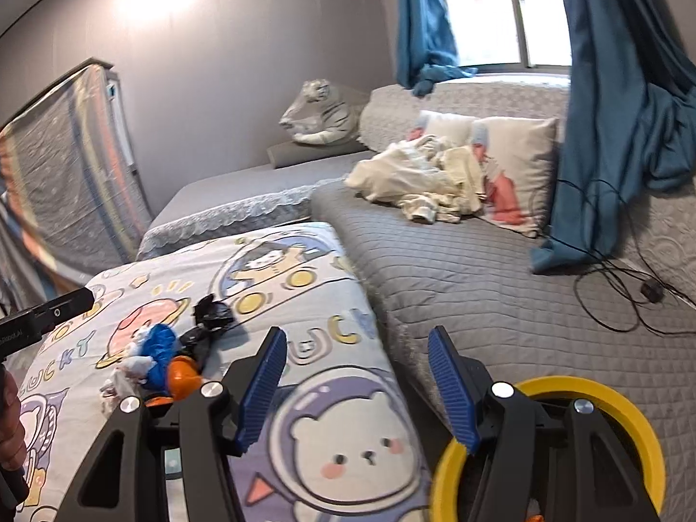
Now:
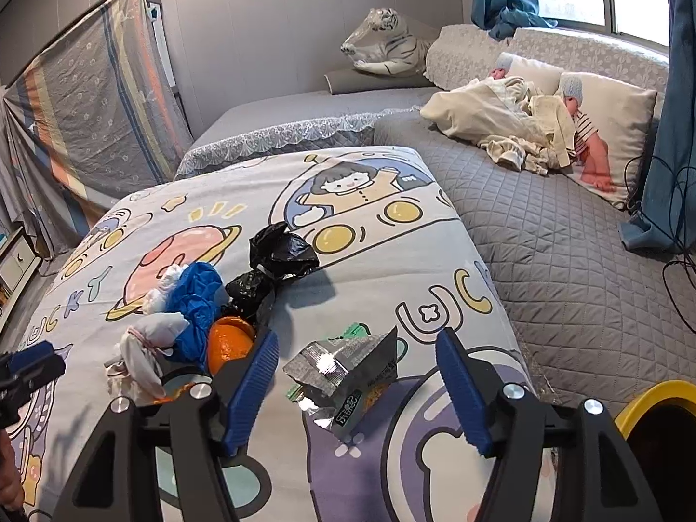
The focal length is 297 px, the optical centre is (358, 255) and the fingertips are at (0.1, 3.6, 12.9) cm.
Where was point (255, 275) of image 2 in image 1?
[198, 330]
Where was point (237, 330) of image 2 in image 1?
[185, 364]
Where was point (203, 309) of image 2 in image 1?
[164, 353]
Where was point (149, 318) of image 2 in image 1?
[129, 359]
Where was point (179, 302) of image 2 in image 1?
[148, 350]
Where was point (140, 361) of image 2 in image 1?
[125, 386]
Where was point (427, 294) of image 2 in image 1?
[307, 334]
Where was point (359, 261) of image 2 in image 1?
[266, 317]
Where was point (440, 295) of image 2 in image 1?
[316, 334]
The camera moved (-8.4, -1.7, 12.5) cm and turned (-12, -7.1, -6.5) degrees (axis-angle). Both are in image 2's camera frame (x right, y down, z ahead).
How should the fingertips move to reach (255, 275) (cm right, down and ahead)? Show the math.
Match in image 1: (198, 330)
Lens distortion: too large to triangulate
Estimated depth ≈ 26.1 cm
Right of the camera ≈ -9.4 cm
Down from the camera ≈ 1.8 cm
Offset = (right, down, depth) - fingertips = (-9.4, 1.8, 26.1) - (0.1, 3.6, 12.9) = (-9.5, -1.8, 13.2) cm
Would closing now pinch that exact spot? no
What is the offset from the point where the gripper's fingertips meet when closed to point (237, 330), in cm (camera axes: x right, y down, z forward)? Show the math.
Match in image 1: (185, 364)
Lens distortion: too large to triangulate
Estimated depth ≈ 21.3 cm
Right of the camera ≈ -9.4 cm
Down from the camera ≈ 5.9 cm
Offset = (right, down, depth) - fingertips = (-9.4, 5.9, 21.3) - (0.1, 3.6, 12.9) = (-9.5, 2.3, 8.4) cm
Would closing now pinch that exact spot? no
